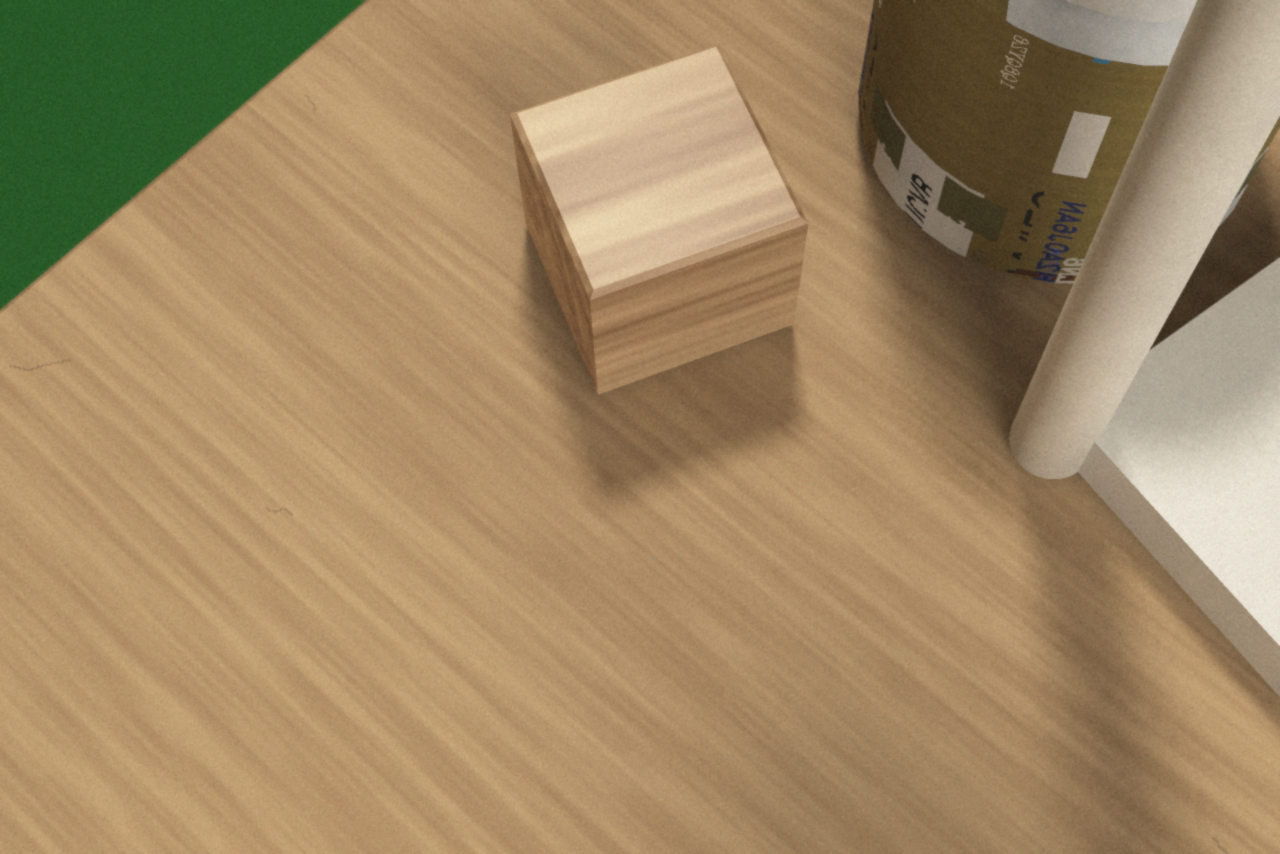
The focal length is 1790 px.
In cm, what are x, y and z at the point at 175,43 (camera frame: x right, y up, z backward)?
(-36.3, 29.9, -139.4)

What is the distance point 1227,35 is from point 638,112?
5.23 inches

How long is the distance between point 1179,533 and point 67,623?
8.11 inches

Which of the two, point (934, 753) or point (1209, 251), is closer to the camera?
point (934, 753)

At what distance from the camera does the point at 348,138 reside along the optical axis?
0.38 m

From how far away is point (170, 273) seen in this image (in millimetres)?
365

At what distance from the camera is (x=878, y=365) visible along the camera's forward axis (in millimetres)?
354

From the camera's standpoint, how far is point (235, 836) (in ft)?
1.04

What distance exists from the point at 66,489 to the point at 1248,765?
227 mm

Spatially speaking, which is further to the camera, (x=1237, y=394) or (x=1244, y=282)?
(x=1244, y=282)

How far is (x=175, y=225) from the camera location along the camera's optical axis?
37.0 cm

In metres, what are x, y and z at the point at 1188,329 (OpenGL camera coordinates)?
(0.104, 0.019, -0.339)

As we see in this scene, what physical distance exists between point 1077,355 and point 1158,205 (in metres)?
0.05

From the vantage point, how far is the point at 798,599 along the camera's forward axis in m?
0.34

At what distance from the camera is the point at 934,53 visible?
31.4cm

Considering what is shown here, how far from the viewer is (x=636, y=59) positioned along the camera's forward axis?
1.262ft
